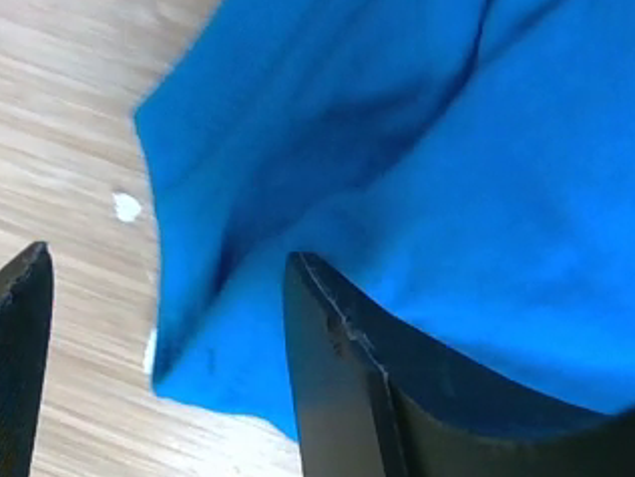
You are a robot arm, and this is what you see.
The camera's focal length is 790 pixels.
* **depth to the point at 330,461:** 0.11 m
* **measured depth of the point at 320,471:** 0.12 m
* **the point at 91,109 z distance from camera:** 0.16 m
* **the point at 475,445 vs the point at 388,93 nearer:** the point at 475,445
